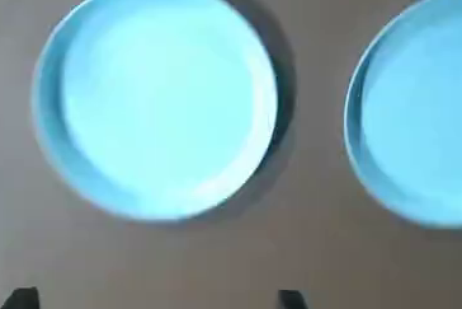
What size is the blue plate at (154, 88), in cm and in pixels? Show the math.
True size ≈ 18.9 cm
Opposite edges: (69, 14), (240, 186)
Size in pixels = √((240 - 69)² + (186 - 14)²) = 243 px
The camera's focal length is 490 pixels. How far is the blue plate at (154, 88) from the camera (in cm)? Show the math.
Distance from the camera = focal length × true size / size in pixels = 490 × 18.9 / 243 = 38.1 cm
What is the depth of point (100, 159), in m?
0.41
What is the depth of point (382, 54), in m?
0.38
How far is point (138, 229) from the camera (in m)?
0.42
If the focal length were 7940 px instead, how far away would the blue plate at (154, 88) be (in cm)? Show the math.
Distance from the camera = focal length × true size / size in pixels = 7940 × 18.9 / 243 = 617.6 cm
